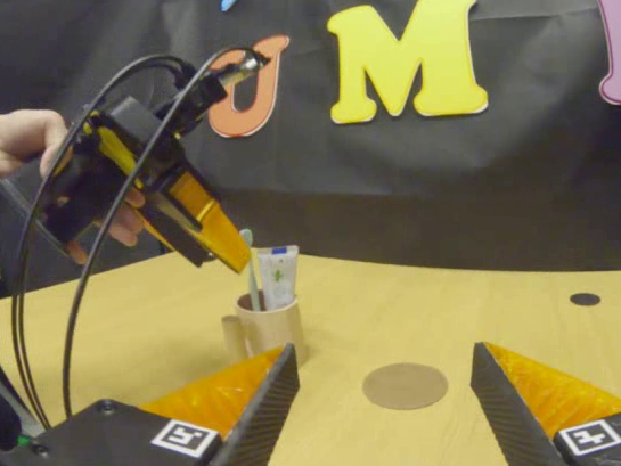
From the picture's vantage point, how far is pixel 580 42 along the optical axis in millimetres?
409

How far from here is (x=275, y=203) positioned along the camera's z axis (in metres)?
0.959

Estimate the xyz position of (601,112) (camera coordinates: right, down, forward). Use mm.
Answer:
(478, -220, 434)

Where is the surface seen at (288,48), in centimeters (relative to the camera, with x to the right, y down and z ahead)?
(-8.0, -54.4, 85.4)

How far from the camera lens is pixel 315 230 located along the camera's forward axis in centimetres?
90.6

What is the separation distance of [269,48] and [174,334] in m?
0.838

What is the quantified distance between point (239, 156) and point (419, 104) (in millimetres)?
554

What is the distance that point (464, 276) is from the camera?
67.6 cm

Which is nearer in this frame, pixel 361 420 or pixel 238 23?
pixel 361 420

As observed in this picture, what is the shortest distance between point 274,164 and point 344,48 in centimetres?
37.7

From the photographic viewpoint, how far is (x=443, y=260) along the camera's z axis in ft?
2.391

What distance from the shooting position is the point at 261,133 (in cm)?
94.9

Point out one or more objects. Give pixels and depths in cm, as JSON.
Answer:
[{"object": "wooden desktop", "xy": [475, 313], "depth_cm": 51.9}]

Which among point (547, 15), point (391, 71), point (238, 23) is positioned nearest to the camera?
point (547, 15)

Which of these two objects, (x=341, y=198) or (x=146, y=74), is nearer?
(x=341, y=198)

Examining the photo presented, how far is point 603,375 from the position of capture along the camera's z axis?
28.8 centimetres

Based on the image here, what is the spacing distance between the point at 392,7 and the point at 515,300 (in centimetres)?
73.0

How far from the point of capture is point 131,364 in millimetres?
465
